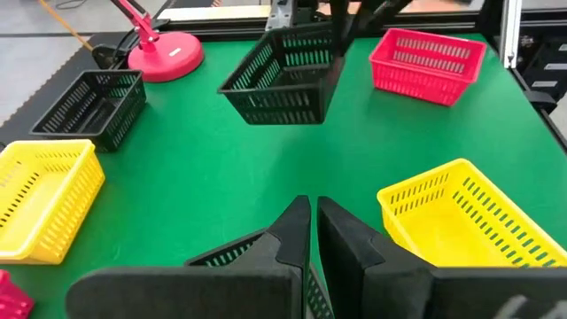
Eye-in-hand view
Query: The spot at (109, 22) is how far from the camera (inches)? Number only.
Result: 105.5
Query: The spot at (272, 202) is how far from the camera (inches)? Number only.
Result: 14.2
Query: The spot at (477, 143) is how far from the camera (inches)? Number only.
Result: 15.6
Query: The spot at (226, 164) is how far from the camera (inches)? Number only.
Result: 16.0
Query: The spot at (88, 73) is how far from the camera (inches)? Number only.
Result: 19.0
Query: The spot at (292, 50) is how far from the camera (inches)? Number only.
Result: 15.4
